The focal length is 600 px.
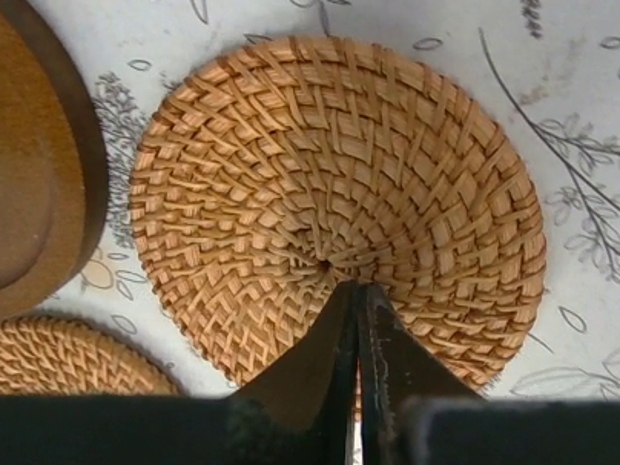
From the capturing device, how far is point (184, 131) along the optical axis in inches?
5.80

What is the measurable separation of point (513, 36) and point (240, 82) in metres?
0.06

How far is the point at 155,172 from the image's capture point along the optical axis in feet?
0.51

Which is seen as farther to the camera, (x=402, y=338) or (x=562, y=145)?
(x=562, y=145)

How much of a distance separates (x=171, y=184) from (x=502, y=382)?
10.0cm

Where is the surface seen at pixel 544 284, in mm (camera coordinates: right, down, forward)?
(56, 13, 141)

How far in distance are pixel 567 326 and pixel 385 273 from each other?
0.153 feet

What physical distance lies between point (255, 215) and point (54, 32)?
6.7 cm

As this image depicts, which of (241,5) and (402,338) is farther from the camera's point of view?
(241,5)

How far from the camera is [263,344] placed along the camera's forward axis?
166 millimetres

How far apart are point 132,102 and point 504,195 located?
94 millimetres

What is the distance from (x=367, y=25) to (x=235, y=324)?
86mm

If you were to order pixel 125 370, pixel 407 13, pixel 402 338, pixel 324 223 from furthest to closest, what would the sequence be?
1. pixel 125 370
2. pixel 324 223
3. pixel 407 13
4. pixel 402 338

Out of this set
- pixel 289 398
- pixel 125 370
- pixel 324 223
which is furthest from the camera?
pixel 125 370

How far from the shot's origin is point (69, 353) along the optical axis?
0.639 feet

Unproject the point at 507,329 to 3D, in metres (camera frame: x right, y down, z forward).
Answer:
(0.047, 0.023, 0.140)

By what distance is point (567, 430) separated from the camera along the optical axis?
0.104 ft

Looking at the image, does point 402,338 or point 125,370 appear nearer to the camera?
point 402,338

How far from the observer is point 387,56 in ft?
0.41

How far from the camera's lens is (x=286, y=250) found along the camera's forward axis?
15.2 cm

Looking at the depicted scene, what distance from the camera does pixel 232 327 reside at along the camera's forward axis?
0.17 metres

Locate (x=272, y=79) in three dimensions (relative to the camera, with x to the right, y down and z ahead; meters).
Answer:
(-0.008, -0.034, 0.134)

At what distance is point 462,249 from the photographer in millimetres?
135
